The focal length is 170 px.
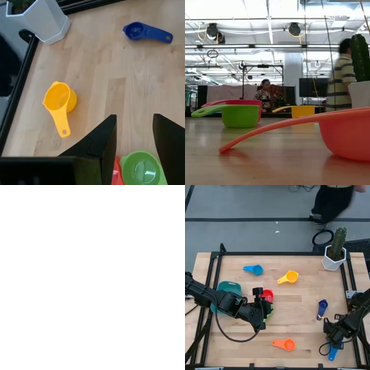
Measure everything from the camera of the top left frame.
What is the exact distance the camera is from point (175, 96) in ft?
1.13

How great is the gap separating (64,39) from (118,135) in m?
0.38

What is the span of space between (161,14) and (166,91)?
23.7 centimetres

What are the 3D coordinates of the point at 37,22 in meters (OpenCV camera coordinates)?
(-0.157, -0.203, 0.522)

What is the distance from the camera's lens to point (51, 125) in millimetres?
472

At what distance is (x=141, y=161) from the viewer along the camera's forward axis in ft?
1.00

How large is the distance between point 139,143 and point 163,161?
0.911 feet

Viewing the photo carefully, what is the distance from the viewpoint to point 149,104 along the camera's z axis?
14.32 inches

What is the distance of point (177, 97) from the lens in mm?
341

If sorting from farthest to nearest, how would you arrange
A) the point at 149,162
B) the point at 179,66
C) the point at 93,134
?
1. the point at 179,66
2. the point at 149,162
3. the point at 93,134

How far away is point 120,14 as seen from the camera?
1.711ft

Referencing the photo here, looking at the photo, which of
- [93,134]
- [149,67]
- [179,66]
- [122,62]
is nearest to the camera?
[93,134]

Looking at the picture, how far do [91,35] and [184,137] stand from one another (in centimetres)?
51.8

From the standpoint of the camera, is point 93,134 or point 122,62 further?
point 122,62

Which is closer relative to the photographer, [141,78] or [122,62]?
[141,78]

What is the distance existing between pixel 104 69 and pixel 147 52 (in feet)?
0.41

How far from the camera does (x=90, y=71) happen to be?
1.588 feet

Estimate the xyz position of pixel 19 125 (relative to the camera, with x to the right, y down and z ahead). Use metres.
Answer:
(-0.209, 0.096, 0.527)

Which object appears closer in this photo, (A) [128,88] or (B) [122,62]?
(A) [128,88]

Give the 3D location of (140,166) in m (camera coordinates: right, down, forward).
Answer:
(0.090, 0.140, 0.305)

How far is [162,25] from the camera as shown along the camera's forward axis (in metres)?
0.43

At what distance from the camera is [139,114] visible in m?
0.37

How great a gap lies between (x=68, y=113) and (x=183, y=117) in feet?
0.94
